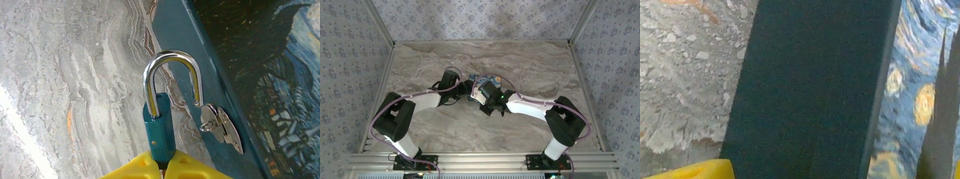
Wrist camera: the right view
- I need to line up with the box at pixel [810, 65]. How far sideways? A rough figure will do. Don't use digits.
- one centimetre left
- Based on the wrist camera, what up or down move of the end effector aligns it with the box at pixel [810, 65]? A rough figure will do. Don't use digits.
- three centimetres up
